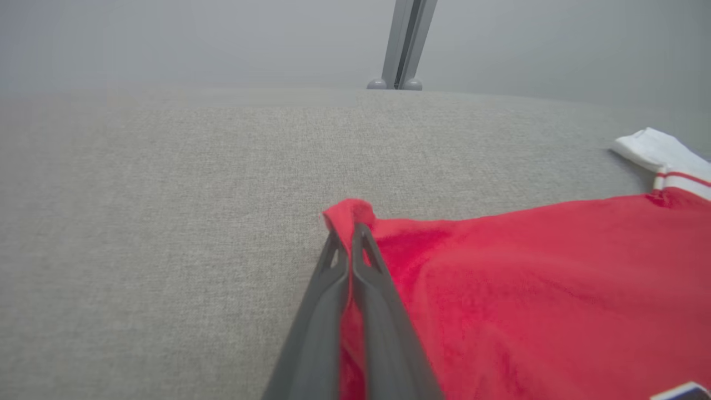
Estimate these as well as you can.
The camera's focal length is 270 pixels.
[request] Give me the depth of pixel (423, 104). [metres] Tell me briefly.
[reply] Pixel (423, 104) has a depth from the camera of 0.254 metres.
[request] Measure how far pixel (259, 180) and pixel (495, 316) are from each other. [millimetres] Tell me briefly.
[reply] The distance from pixel (259, 180) to pixel (495, 316) is 146 millimetres.
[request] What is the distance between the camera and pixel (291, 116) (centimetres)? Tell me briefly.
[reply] From the viewpoint of this photo, pixel (291, 116) is 21.5 centimetres away.
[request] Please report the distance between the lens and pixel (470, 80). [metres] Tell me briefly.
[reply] The camera sees pixel (470, 80) at a depth of 0.557 metres.
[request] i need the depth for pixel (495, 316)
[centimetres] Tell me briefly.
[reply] The estimated depth of pixel (495, 316) from the camera is 12.2 centimetres.
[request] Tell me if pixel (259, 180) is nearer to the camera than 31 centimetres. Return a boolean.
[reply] true
